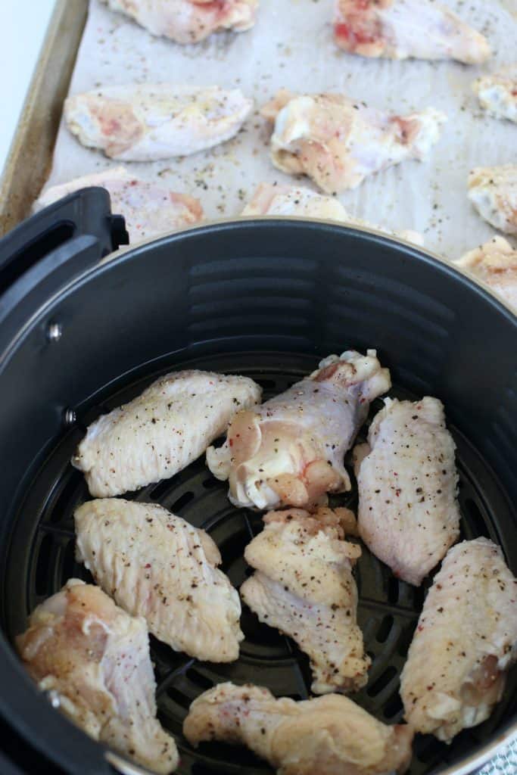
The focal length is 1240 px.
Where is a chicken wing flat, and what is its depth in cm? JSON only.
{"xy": [161, 429], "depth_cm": 53.0}
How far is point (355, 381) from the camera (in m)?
0.551
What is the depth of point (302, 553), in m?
0.495
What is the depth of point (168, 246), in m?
0.522
